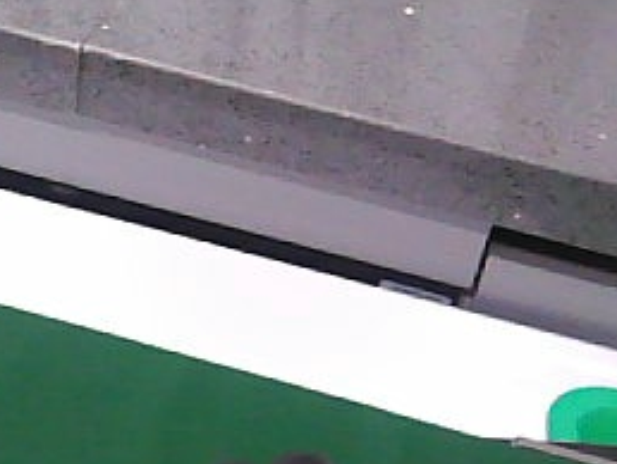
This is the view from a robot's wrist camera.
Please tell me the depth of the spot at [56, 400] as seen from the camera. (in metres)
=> 0.398 m
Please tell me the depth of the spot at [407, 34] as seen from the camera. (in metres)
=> 0.676 m
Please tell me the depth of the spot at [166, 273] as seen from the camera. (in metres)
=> 0.592 m
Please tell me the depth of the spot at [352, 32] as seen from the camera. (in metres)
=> 0.664 m
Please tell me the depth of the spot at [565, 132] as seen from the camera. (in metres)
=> 0.602 m
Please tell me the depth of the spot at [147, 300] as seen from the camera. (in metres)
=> 0.570 m
